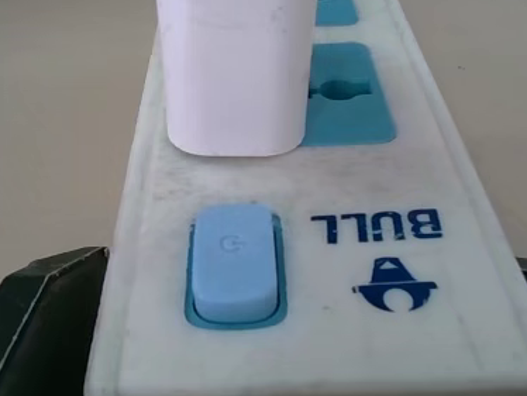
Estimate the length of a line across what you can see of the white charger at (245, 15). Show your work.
Actual span ≈ 2.2 cm
Endpoints: (157, 15), (313, 15)
Apparent span = 313 - 157 = 156 px
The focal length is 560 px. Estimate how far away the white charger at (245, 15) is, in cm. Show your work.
Depth = focal length · actual span / apparent span = 560 · 2.2 / 156 = 7.9 cm
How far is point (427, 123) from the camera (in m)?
0.096
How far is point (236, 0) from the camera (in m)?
0.074
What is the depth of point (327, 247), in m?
0.078
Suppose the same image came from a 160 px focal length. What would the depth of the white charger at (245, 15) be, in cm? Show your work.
Depth = focal length · actual span / apparent span = 160 · 2.2 / 156 = 2.3 cm
